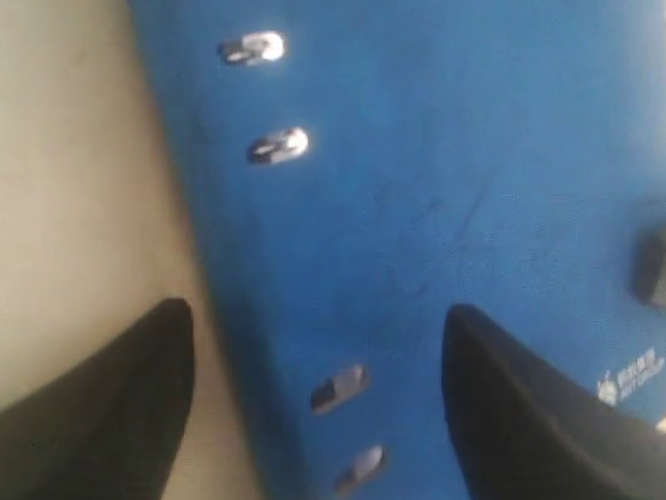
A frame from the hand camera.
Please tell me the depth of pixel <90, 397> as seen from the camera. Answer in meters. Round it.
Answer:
0.09 m.
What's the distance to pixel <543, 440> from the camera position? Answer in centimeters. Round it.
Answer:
8 cm.
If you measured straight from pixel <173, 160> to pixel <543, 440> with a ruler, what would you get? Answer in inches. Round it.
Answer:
4 in.
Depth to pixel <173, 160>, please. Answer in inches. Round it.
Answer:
5 in.
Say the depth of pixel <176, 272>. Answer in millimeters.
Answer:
131 mm.
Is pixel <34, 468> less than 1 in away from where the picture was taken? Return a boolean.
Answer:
False
